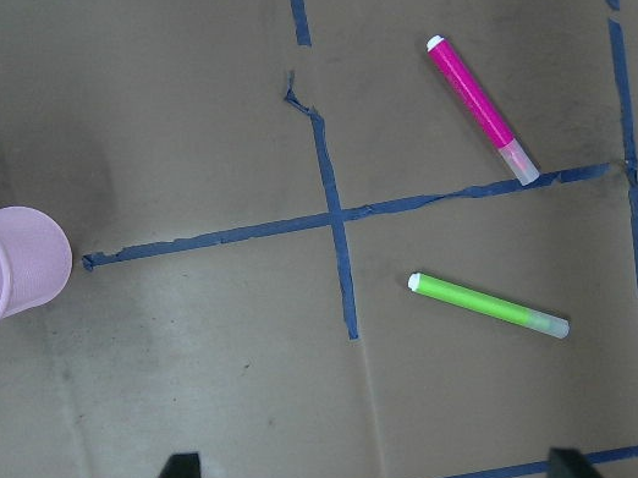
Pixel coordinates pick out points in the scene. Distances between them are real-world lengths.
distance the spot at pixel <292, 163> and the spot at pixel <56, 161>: Close to 18.7 cm.
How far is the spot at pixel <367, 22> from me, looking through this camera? Depth: 43.9 cm.
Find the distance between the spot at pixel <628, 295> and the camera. Roughly 45.3 cm from the viewpoint.
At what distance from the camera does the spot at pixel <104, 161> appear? About 45.4 cm.
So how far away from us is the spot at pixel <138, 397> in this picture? The camera is 47.3 cm from the spot at pixel <138, 397>.
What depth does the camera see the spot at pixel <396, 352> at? 46.3 cm.
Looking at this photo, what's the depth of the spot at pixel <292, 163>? Somewhere near 45.1 cm.
